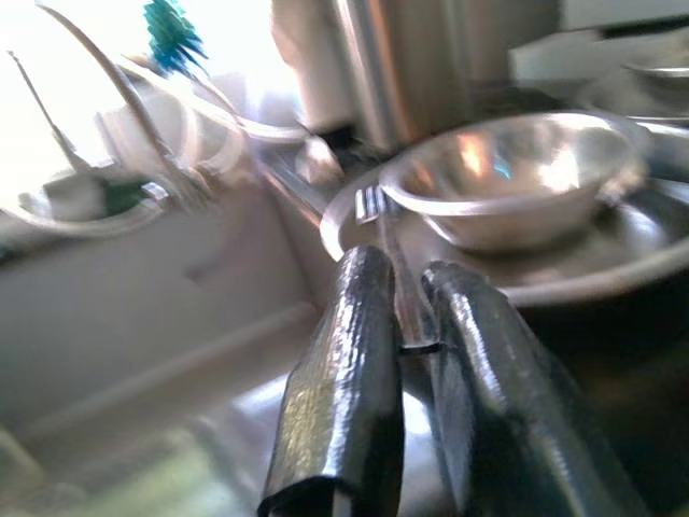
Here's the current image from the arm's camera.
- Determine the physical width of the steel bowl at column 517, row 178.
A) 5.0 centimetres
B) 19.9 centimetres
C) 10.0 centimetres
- C) 10.0 centimetres
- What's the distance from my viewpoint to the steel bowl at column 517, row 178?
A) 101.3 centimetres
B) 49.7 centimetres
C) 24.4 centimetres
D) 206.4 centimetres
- C) 24.4 centimetres
